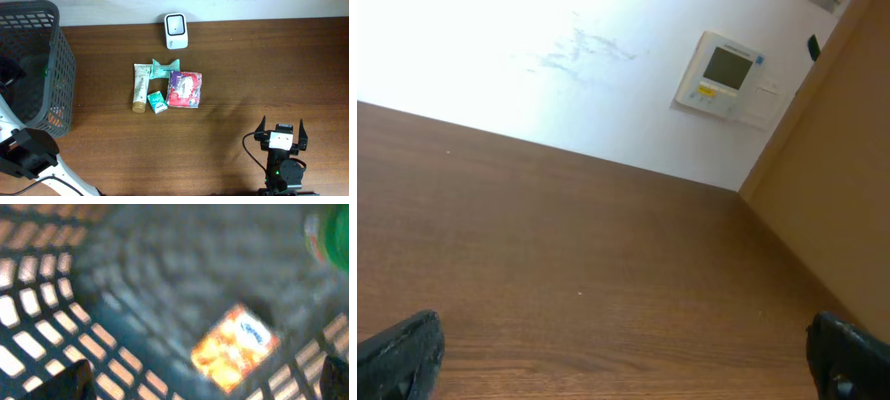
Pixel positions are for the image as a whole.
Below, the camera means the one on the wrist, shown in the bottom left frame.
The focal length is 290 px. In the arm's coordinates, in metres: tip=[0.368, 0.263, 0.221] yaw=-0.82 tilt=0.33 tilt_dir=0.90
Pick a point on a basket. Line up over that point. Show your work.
Basket: pixel (3, 279)
Spot straight below the gripper: (218, 278)
Error right in the picture ≈ -0.156 m
Error up in the picture ≈ 0.010 m
Picture right, in the arm's axes = (cos(yaw), sin(yaw)) = (cos(-0.82), sin(-0.82)) = (0.682, -0.731)
Picture up, in the arm's axes = (-sin(yaw), cos(yaw)) = (0.731, 0.682)
Move = error right · picture right + error up · picture up = -0.156 · (0.682, -0.731) + 0.010 · (0.731, 0.682) = (-0.099, 0.121) m
New position = tip + move = (0.368, 0.263) + (-0.099, 0.121) = (0.269, 0.384) m
Distance to move = √((-0.099)² + 0.121²) = 0.156 m
Lined up before moving (within 0.02 m)? 0.156 ≥ 0.02, so no
